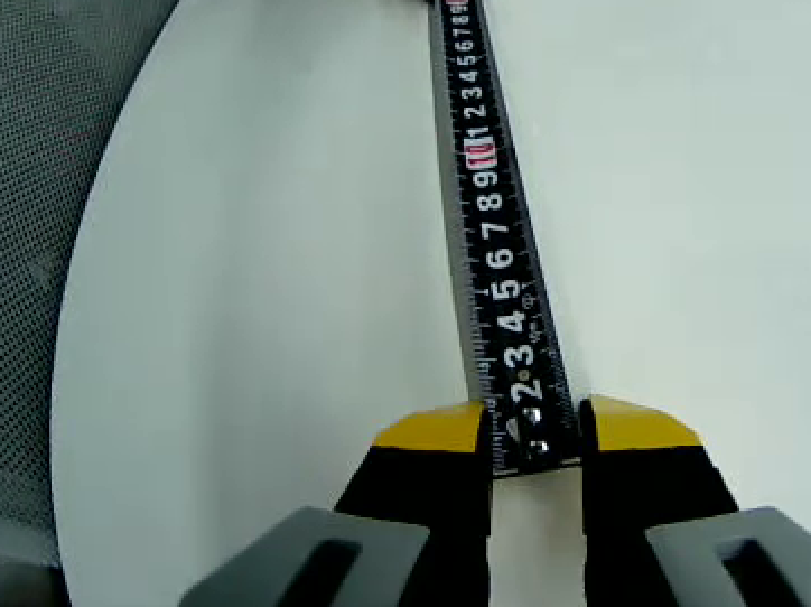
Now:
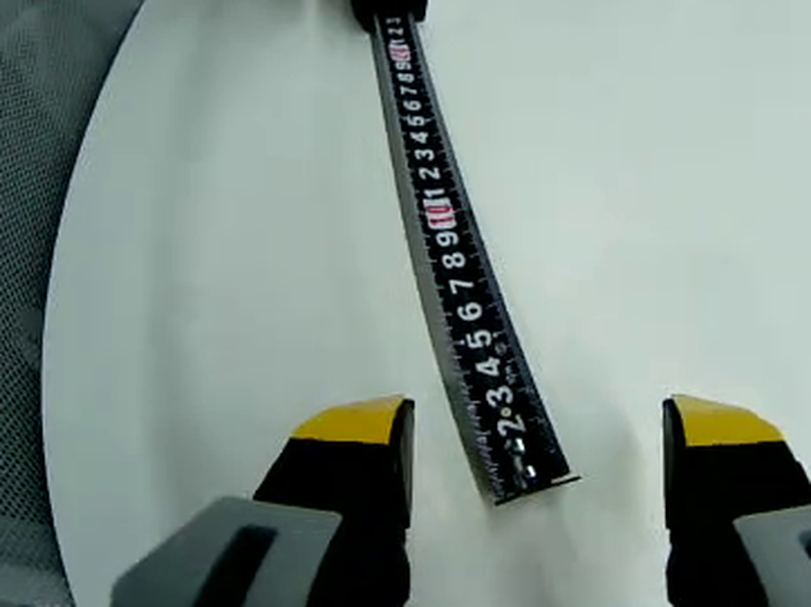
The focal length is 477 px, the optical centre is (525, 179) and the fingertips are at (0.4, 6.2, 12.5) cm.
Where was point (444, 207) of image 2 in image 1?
[490, 167]
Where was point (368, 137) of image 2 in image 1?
[418, 111]
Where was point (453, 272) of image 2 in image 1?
[492, 242]
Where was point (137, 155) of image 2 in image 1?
[177, 128]
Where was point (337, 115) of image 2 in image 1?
[387, 89]
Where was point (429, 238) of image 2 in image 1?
[467, 203]
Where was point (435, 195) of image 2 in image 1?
[481, 159]
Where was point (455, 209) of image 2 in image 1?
[502, 169]
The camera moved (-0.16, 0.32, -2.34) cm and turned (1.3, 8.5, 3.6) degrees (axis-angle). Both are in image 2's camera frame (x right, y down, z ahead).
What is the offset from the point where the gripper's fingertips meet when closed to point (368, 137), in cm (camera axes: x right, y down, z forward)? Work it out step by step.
Match in image 1: (418, 111)
Lens distortion: too large to triangulate
Depth ≈ 20.8 cm
Right of the camera ≈ -7.1 cm
Down from the camera ≈ -1.9 cm
From the fingertips = (right, down, depth) - fingertips = (-7.1, -1.9, 20.8) - (0.4, 6.2, 12.5) = (-7.5, -8.1, 8.3) cm
If I closed now, would that point be between the fingertips? no
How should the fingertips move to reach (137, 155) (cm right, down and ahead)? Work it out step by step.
Match in image 1: (177, 128)
Lens distortion: too large to triangulate
Depth ≈ 19.5 cm
Right of the camera ≈ -21.0 cm
Down from the camera ≈ -1.3 cm
From the fingertips = (right, down, depth) - fingertips = (-21.0, -1.3, 19.5) - (0.4, 6.2, 12.5) = (-21.4, -7.5, 7.0) cm
If I closed now, would that point be between the fingertips? no
